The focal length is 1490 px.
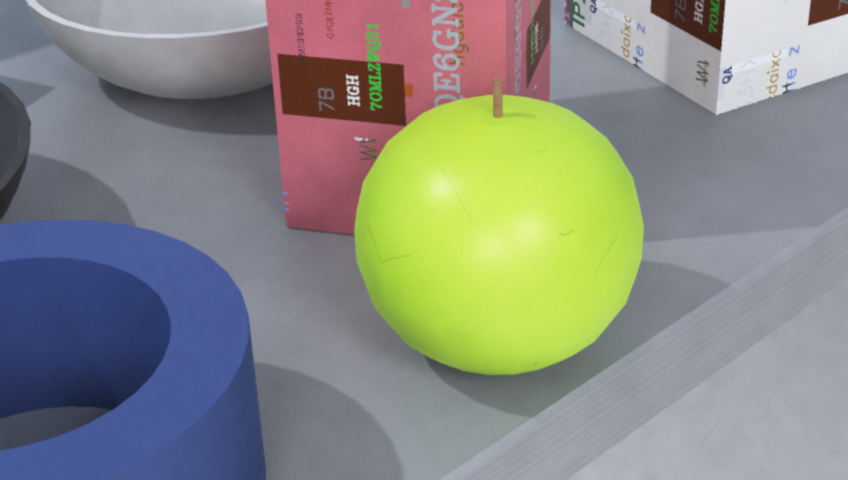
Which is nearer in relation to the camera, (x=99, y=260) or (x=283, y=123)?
(x=99, y=260)

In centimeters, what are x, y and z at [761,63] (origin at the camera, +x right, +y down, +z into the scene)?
(12.0, -6.3, 53.2)

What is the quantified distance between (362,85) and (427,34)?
27 millimetres

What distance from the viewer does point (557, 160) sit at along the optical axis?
0.374 m

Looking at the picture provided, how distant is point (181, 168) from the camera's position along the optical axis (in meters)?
0.513

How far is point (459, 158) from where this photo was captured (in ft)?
1.225

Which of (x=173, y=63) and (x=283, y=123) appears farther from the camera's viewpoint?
(x=173, y=63)

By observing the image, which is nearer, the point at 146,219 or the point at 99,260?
the point at 99,260

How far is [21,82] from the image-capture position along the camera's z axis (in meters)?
0.574

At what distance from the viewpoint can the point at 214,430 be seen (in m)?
0.328

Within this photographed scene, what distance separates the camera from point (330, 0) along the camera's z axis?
430mm

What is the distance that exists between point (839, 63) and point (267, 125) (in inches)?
8.36

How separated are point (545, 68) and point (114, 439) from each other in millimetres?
229

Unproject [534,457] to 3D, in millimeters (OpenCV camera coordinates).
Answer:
(29, 58, 397)

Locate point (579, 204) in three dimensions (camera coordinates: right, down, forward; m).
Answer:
(0.039, -0.009, 0.370)

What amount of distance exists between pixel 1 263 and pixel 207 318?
0.062m

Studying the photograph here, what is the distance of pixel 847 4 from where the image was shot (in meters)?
0.541

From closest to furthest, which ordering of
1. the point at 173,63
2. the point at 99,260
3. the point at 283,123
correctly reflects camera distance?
1. the point at 99,260
2. the point at 283,123
3. the point at 173,63

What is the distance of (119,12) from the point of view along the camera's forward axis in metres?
0.597

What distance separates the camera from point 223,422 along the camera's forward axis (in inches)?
13.02

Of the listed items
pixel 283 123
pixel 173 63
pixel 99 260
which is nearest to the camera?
pixel 99 260

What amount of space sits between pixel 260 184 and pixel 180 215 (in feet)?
0.101

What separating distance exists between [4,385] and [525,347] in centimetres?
13.8
